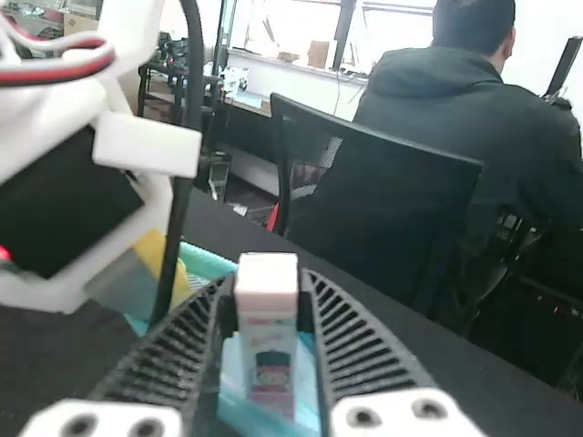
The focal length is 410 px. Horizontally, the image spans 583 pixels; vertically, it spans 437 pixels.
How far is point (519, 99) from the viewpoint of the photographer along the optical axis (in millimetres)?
739

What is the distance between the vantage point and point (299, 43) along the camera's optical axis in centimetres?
297.2

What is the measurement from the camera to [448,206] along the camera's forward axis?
2.365 feet

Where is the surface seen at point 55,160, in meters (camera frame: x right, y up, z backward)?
(-0.047, 0.011, -0.085)

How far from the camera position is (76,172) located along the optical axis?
8.8 cm

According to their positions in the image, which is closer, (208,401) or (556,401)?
(208,401)

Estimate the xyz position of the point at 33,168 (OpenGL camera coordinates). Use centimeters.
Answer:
(-5.0, 0.9, -8.3)

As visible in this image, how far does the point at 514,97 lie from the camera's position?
2.429 ft

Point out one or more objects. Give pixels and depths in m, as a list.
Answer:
- eraser [266,299]: 0.116 m

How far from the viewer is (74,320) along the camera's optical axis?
0.343 meters

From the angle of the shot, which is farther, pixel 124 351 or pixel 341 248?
pixel 341 248

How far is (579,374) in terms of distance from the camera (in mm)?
1478

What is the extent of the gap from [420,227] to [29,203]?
2.400 ft

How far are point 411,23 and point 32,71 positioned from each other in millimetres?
2983

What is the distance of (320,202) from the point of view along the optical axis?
0.843 metres

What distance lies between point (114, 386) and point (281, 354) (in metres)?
0.059

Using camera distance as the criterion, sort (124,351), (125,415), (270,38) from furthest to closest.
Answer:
(270,38) > (124,351) > (125,415)

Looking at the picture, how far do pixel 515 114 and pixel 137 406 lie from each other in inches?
31.89
